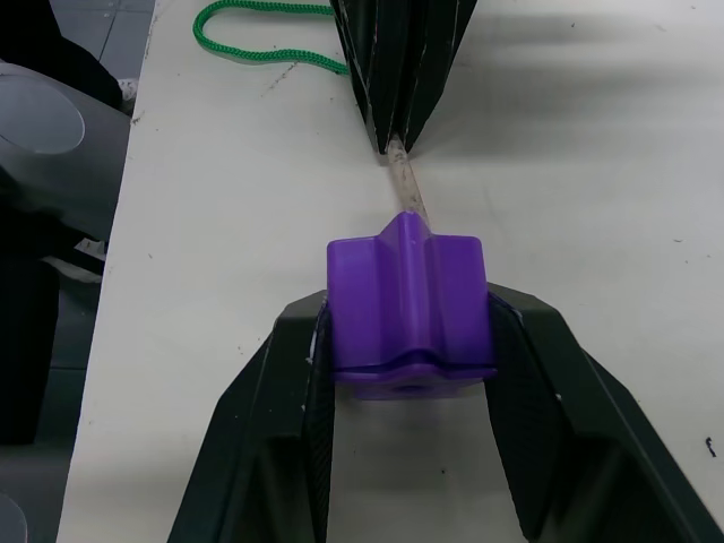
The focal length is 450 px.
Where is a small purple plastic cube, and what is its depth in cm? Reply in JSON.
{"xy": [410, 306], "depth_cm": 7.6}
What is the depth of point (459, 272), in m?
0.09
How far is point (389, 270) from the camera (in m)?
0.08
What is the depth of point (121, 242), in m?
0.12
